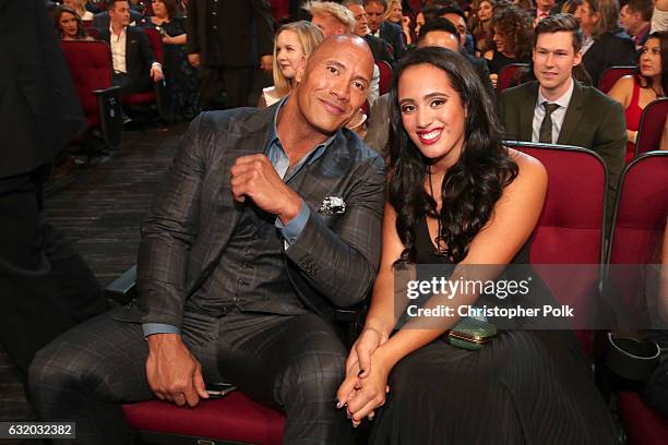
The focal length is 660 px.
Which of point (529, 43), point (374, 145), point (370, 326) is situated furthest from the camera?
point (529, 43)

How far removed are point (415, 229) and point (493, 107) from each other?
1.27 feet

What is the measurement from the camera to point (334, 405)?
1.47m

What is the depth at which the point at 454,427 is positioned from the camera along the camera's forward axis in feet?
4.68

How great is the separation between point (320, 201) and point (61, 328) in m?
0.95

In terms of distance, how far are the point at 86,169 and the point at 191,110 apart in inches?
86.9

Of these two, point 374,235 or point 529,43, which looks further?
point 529,43

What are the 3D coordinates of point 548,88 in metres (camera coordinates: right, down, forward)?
(0.88, -0.55, 2.71)

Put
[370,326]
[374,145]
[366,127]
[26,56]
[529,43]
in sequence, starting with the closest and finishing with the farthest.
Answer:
[370,326] < [26,56] < [374,145] < [366,127] < [529,43]

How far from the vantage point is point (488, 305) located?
172 cm

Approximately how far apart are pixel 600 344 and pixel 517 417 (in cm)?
38

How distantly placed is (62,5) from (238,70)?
167 cm

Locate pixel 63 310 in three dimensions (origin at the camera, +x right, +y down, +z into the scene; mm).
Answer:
(-835, 272, 2045)

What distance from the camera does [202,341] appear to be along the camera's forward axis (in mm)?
1688

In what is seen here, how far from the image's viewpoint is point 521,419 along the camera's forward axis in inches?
55.5

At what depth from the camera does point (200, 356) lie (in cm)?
167

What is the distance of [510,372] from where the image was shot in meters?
1.46

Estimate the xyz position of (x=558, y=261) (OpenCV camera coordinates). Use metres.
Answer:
(0.61, 0.11, 1.80)

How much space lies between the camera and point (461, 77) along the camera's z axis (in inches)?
67.1

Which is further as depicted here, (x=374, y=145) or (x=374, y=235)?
(x=374, y=145)

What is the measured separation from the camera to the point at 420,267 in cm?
179

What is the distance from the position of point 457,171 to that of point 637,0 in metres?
4.23
